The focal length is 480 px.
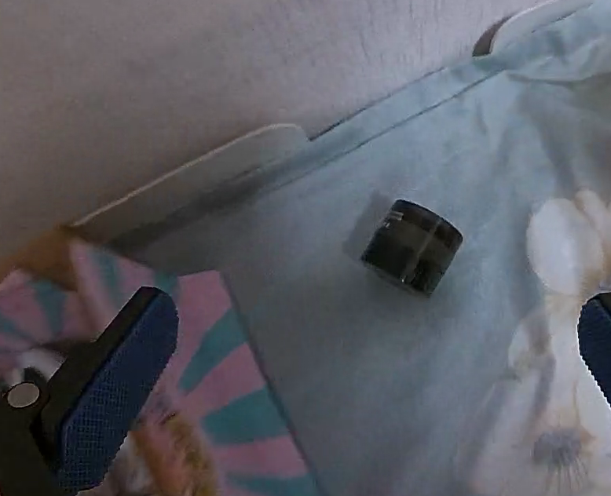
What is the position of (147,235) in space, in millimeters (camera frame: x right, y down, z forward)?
(-92, -6, 270)

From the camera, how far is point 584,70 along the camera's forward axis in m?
0.226

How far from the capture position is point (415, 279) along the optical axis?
0.207 metres

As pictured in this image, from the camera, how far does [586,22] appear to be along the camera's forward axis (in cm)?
23.0

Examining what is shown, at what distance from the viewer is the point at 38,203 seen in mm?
201

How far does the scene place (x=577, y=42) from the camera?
0.754 ft

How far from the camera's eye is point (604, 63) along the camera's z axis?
0.729 ft

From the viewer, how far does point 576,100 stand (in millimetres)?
224

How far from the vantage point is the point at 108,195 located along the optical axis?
23.1cm

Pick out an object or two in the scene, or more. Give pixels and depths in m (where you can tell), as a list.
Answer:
- blue floral cloth [427, 424]
- cardboard box [239, 471]
- small black jar [411, 246]: 0.206 m
